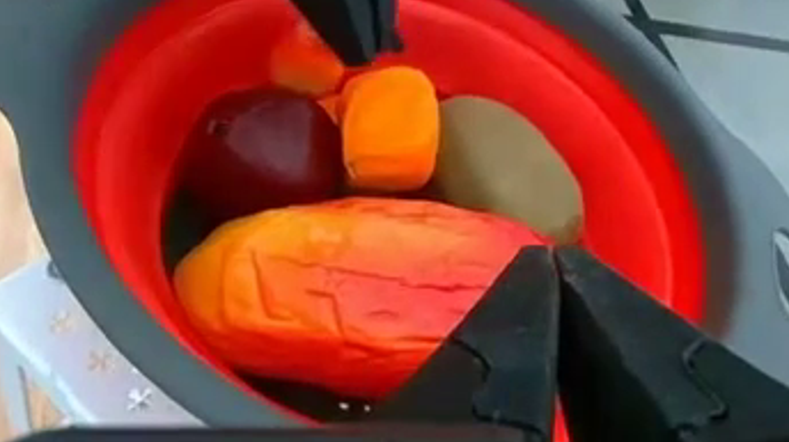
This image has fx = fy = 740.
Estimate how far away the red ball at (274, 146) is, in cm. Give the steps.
Real size: about 4.6 cm
Endpoints: (185, 165), (338, 134)
Size in pixels = sqrt((338 - 185)^2 + (165 - 134)^2) = 156 px
Distance from the camera = focal length * real size / size in pixels = 740 * 4.6 / 156 = 21.8 cm
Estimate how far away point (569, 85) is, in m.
0.28
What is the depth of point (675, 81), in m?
0.26
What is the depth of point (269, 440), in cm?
3.4
